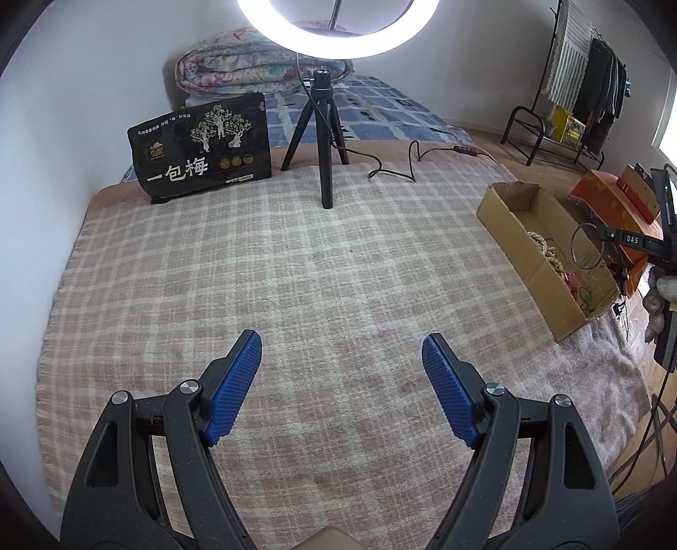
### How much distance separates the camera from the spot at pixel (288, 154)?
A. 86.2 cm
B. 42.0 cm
B

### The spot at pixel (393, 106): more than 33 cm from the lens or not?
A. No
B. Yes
B

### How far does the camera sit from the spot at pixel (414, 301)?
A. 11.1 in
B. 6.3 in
A

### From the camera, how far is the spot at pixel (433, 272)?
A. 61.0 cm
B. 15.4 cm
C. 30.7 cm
C

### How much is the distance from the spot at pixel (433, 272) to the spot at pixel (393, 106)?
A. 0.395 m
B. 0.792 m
B

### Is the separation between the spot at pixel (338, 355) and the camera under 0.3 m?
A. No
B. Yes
B

